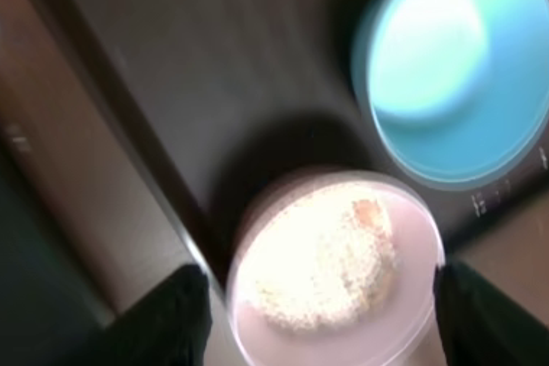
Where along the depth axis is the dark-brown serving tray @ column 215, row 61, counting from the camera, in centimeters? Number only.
24
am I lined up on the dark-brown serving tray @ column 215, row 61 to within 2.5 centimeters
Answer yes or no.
No
